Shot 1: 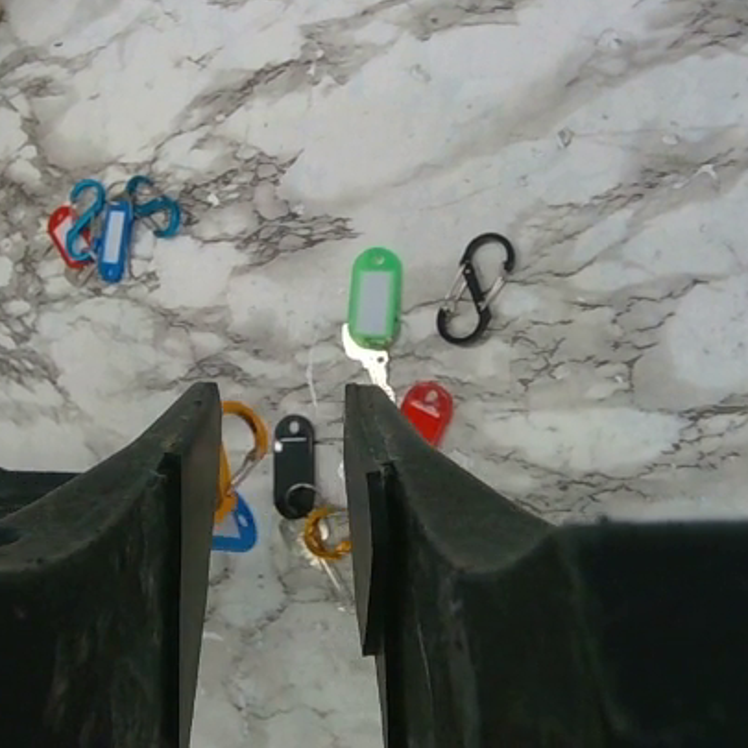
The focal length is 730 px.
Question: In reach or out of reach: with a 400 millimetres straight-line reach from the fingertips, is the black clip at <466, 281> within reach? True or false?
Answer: True.

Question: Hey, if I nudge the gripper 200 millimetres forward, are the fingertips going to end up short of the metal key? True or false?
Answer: False.

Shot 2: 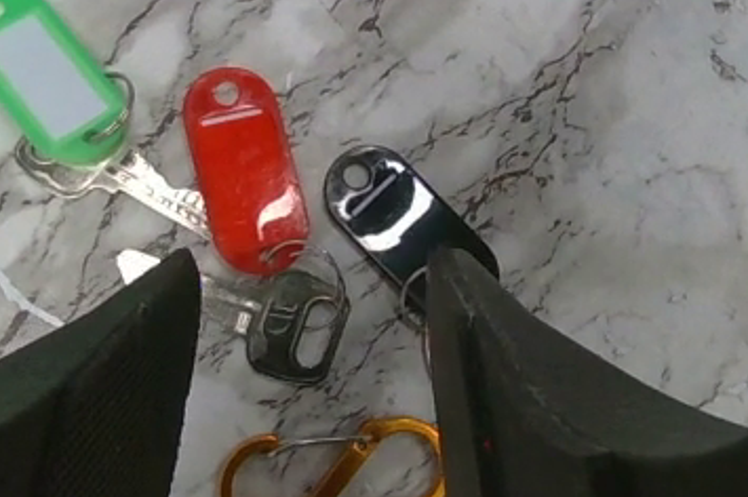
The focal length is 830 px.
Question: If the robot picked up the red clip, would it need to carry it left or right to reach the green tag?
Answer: Left.

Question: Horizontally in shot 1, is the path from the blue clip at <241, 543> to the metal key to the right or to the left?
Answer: Right.

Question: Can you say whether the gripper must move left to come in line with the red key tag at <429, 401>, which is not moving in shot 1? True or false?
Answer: False.

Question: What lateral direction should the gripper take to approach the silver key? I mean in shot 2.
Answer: Left.

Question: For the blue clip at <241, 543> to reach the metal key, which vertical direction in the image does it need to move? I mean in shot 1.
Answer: Up.

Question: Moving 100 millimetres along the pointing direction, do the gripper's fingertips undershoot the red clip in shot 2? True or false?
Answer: False.

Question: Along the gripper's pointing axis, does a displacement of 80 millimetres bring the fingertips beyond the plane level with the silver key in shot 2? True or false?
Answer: True.

